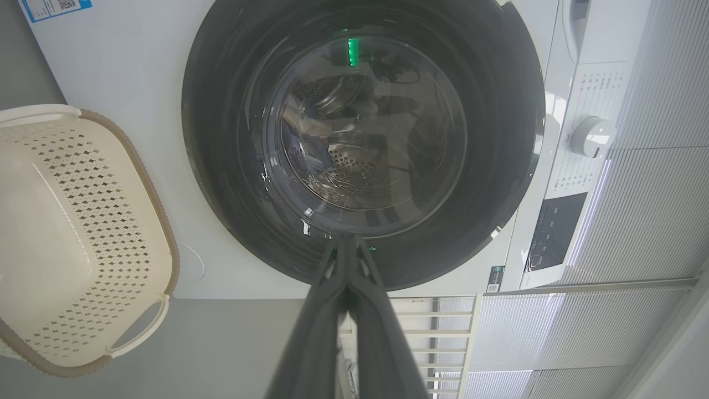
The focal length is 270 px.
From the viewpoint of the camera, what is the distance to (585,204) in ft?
1.31

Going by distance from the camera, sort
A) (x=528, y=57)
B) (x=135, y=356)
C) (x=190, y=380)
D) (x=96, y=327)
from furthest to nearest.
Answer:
(x=190, y=380) → (x=135, y=356) → (x=96, y=327) → (x=528, y=57)

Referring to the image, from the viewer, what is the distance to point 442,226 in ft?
1.32

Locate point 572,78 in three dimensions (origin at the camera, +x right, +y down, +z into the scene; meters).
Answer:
(0.262, -0.137, 0.311)

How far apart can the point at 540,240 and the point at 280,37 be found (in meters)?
0.48

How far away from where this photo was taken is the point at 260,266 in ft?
1.59

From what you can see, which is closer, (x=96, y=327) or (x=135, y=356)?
(x=96, y=327)

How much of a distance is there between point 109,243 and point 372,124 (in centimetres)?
44.9

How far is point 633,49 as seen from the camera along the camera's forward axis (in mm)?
297

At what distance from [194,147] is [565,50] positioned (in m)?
0.46

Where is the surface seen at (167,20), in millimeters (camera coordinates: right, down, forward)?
(-224, -207, 311)

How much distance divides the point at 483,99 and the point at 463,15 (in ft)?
0.31

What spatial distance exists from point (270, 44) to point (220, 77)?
6.9 cm

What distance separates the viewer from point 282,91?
36.2cm

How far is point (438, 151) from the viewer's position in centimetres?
37.8

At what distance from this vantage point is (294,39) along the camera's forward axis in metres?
0.31

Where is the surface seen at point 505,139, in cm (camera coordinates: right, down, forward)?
(18.5, -6.5, 32.4)

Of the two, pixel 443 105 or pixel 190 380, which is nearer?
pixel 443 105

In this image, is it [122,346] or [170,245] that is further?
[170,245]

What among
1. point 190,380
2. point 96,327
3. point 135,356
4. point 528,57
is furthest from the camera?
point 190,380

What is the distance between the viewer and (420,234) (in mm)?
415

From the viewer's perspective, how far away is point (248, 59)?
0.30m

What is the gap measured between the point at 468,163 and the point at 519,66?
12.8 centimetres
